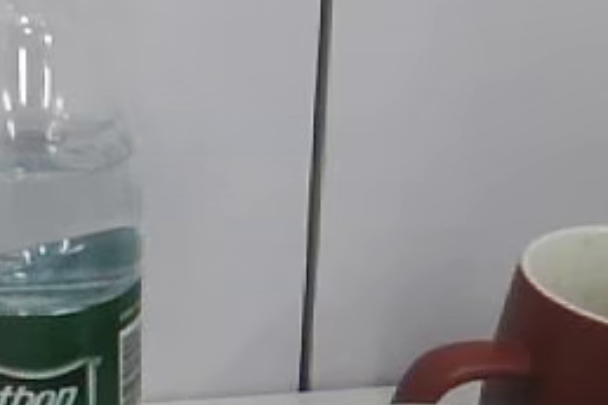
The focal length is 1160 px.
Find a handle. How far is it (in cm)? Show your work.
Pixel: (472, 361)
Edges: (400, 383), (526, 353)
Apparent span = sqrt((526 - 400)^2 + (383 - 353)^2) = 130 px
Real span ≈ 3.3 cm
Distance from the camera = focal length * real span / apparent span = 1160 * 3.3 / 130 = 29.4 cm
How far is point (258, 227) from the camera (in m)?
0.391
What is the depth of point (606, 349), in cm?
28.2
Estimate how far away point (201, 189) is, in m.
0.381
